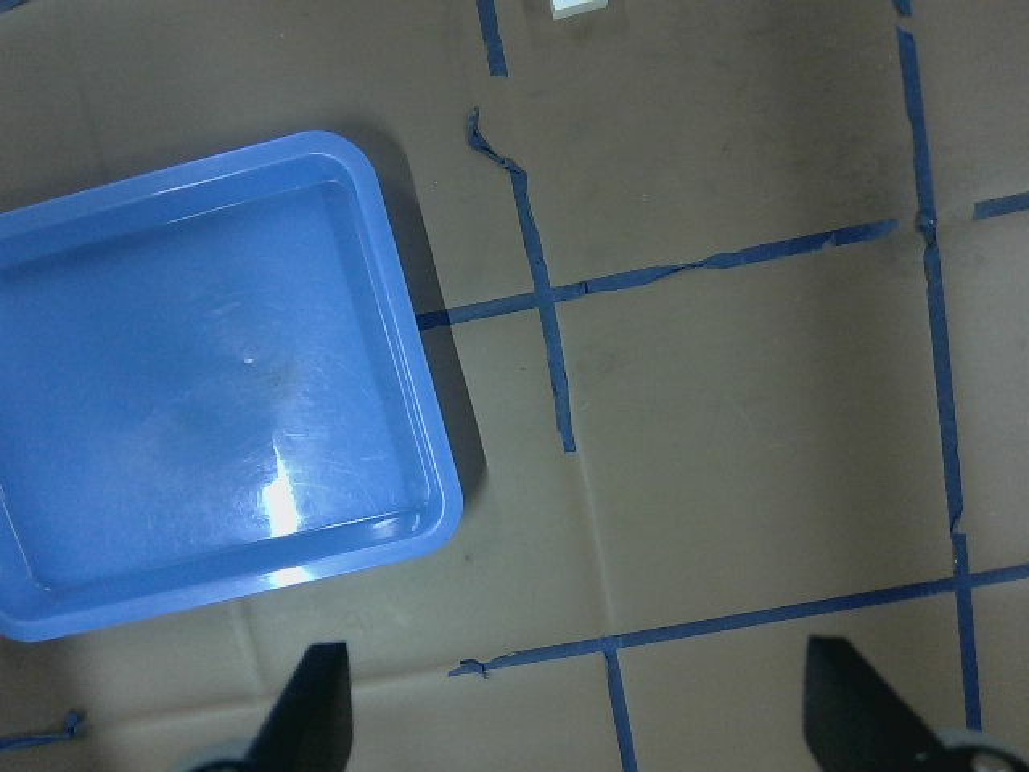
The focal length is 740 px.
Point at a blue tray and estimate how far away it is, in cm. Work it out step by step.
Pixel: (222, 433)
Opposite edges: (143, 176), (238, 596)
Size in pixels = sqrt((238 - 143)^2 + (596 - 176)^2) = 431 px
True size ≈ 26.5 cm
Distance = focal length * true size / size in pixels = 740 * 26.5 / 431 = 45.5 cm
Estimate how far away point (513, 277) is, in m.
0.46
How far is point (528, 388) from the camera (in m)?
0.47
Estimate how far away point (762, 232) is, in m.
0.45
